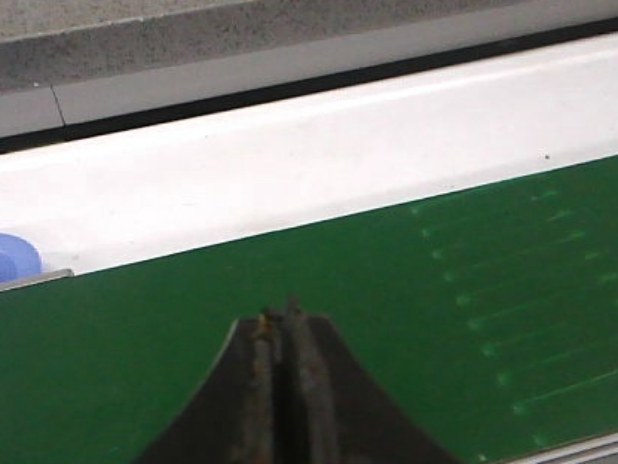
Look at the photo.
Need depth of the spot at pixel <190, 219> from the camera. [m]
Answer: 0.491 metres
Between the spot at pixel <431, 231> and the spot at pixel <189, 394>, which is nearer the lens?
Answer: the spot at pixel <189, 394>
Which has the larger distance to the camera, the spot at pixel <143, 176> or the spot at pixel <317, 455>?
Answer: the spot at pixel <143, 176>
How far from the camera would you say the spot at pixel <470, 122> is? [m]
Answer: 0.540 metres
